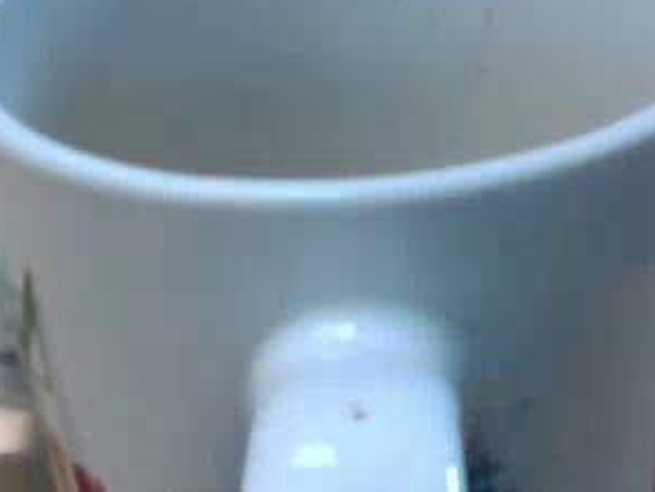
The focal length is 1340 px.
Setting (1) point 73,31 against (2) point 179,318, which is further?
(1) point 73,31

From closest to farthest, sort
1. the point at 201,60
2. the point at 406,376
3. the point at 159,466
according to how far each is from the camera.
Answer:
the point at 406,376 < the point at 159,466 < the point at 201,60

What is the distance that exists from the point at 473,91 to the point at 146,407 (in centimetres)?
7.3

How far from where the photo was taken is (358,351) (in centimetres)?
11.1

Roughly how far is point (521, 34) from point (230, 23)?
37 millimetres

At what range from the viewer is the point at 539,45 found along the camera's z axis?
6.76 inches

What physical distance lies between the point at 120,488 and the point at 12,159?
3.6 cm

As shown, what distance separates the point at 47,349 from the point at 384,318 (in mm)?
39

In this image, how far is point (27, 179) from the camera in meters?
0.12

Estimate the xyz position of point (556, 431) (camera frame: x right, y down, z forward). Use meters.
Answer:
(0.022, 0.018, 0.129)

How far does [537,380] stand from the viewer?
124mm

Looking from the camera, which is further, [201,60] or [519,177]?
[201,60]

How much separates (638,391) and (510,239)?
0.097 feet

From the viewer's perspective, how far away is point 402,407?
10.5 centimetres

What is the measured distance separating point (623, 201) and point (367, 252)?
2.4 centimetres

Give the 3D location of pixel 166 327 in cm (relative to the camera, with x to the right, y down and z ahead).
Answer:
(-1.4, 0.7, 11.9)

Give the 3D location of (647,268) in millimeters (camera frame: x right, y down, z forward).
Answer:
(30, 2, 126)

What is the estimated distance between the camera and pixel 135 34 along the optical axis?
0.17 m

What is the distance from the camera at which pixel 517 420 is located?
12.6cm

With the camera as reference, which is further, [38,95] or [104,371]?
[38,95]

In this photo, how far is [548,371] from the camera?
12.4 centimetres

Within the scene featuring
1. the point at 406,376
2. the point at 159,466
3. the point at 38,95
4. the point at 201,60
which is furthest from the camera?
the point at 201,60

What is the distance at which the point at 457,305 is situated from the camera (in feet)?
0.38
